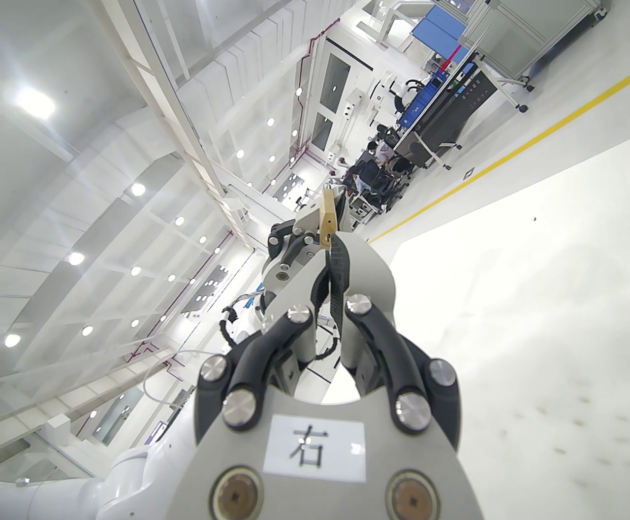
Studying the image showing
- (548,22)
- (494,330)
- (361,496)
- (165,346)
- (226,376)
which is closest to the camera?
(361,496)

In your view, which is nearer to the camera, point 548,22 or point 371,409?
point 371,409

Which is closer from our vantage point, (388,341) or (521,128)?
(388,341)

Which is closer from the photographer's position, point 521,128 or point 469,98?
point 521,128

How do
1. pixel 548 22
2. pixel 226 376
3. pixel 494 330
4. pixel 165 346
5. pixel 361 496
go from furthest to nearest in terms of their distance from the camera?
pixel 165 346 → pixel 548 22 → pixel 494 330 → pixel 226 376 → pixel 361 496

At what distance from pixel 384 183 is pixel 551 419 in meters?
4.52

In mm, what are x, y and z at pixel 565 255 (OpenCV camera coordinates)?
(264, 10, 227)

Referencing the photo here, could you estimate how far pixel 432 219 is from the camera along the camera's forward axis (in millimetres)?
2330

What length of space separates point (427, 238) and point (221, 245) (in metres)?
6.18

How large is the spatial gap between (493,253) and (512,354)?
15.9cm

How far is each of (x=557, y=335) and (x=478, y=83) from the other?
8.969 ft

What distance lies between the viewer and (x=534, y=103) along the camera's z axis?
5.640 ft

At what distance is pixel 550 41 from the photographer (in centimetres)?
167.5

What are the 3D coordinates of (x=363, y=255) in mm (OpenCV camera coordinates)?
(22, 4, 104)

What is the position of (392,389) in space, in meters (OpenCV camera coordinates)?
(0.021, 0.038, 0.061)

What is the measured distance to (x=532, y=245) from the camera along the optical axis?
274mm

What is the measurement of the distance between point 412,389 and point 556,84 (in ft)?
8.61

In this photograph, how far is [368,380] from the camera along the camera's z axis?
78mm

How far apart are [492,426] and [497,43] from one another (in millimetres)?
2996

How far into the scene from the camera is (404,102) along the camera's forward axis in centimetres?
330.5

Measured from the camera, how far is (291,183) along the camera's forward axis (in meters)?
6.13

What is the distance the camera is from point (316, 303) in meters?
0.10

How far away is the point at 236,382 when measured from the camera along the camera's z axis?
0.208 ft
